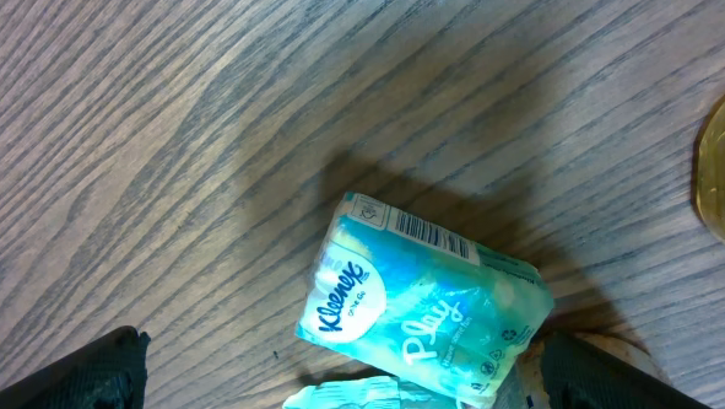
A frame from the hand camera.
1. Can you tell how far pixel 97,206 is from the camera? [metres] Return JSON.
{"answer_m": 0.165}
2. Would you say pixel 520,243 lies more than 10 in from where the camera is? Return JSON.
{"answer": false}
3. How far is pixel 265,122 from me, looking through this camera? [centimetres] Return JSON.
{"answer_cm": 14.1}
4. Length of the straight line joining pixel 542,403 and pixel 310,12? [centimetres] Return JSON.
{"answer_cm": 14.8}
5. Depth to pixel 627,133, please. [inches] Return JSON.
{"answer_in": 5.0}
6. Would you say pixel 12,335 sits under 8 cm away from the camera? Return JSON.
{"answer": false}
